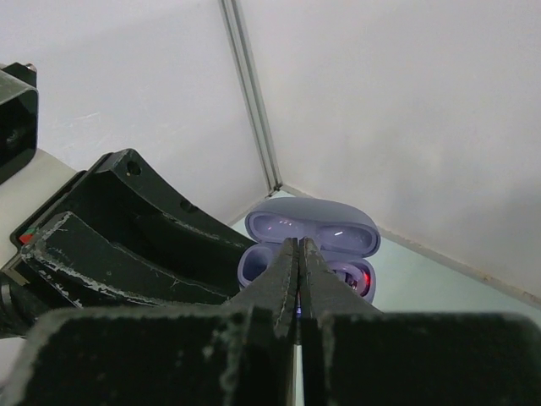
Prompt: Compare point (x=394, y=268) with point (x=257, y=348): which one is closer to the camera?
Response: point (x=257, y=348)

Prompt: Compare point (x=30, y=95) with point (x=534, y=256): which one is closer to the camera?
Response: point (x=30, y=95)

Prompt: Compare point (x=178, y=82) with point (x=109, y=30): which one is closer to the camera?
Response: point (x=109, y=30)

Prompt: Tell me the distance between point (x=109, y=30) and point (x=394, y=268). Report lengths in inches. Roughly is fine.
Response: 25 in

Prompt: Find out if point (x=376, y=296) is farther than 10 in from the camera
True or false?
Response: true

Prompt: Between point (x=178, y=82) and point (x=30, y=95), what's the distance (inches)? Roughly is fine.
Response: 25 in

